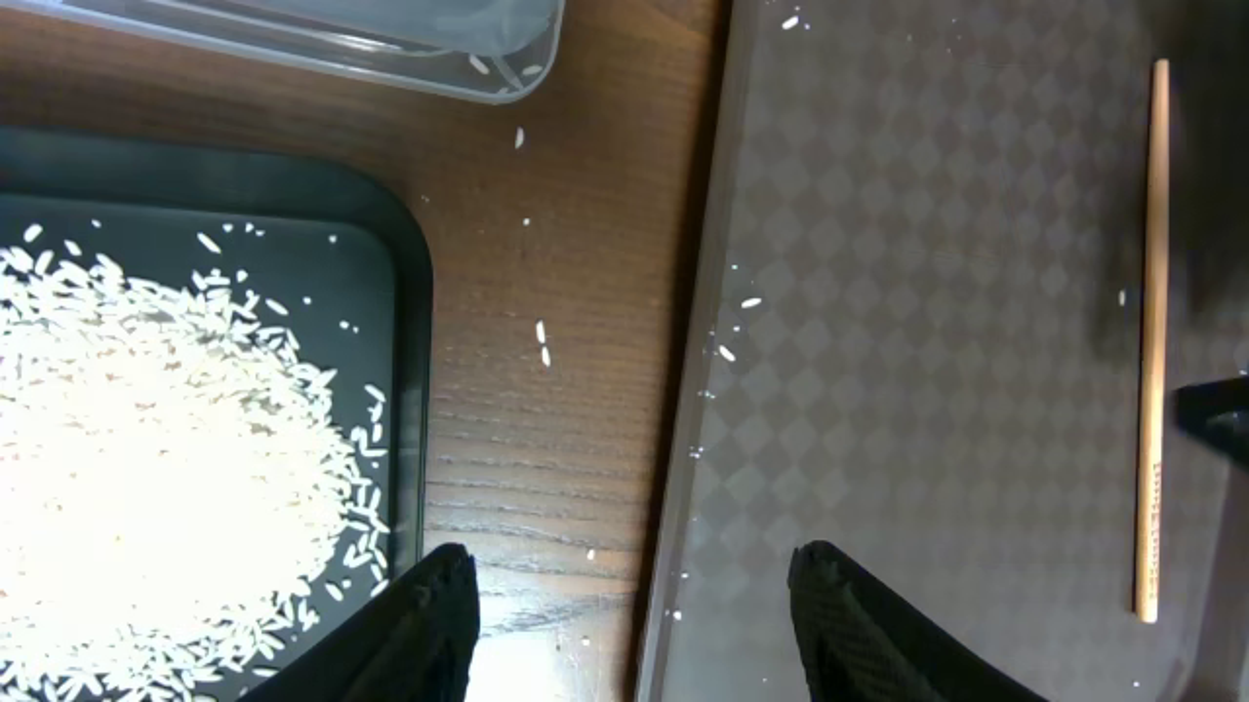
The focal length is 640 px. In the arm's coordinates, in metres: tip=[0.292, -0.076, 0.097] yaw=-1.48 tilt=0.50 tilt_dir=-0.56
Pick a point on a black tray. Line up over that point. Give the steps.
Black tray: at (123, 195)
Going straight down, the gripper lands at: (515, 436)
Gap right in the image ≈ -0.100 m
Gap up in the image ≈ 0.067 m
Image right, in the arm's axes = (cos(yaw), sin(yaw)) = (cos(-1.48), sin(-1.48)) = (0.091, -0.996)
Image up, in the arm's axes = (-sin(yaw), cos(yaw)) = (0.996, 0.091)
Move = gap right × image right + gap up × image up = -0.100 × (0.091, -0.996) + 0.067 × (0.996, 0.091) = (0.058, 0.106) m
Target = tip + move = (0.292, -0.076) + (0.058, 0.106) = (0.350, 0.030) m
Distance to move = √(0.058² + 0.106²) = 0.121 m
Already lined up (within 0.02 m)? 0.121 ≥ 0.02, so no
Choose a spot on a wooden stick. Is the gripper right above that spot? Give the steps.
Wooden stick: at (1160, 114)
Going straight down, the gripper lands at: (515, 436)
Gap right in the image ≈ 0.264 m
Gap up in the image ≈ 0.126 m
Image right, in the arm's axes = (cos(yaw), sin(yaw)) = (cos(-1.48), sin(-1.48)) = (0.091, -0.996)
Image up, in the arm's axes = (-sin(yaw), cos(yaw)) = (0.996, 0.091)
Move = gap right × image right + gap up × image up = 0.264 × (0.091, -0.996) + 0.126 × (0.996, 0.091) = (0.150, -0.251) m
Target = tip + move = (0.292, -0.076) + (0.150, -0.251) = (0.442, -0.327) m
Distance to move = √(0.150² + (-0.251)²) = 0.292 m
Lined up (within 0.02 m)? 0.292 ≥ 0.02, so no
